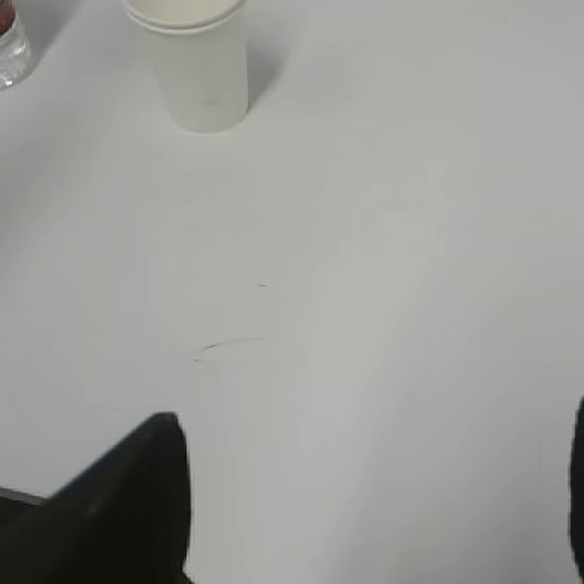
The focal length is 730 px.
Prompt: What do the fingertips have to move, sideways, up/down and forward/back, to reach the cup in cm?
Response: 10.0 centimeters left, 3.1 centimeters up and 34.6 centimeters forward.

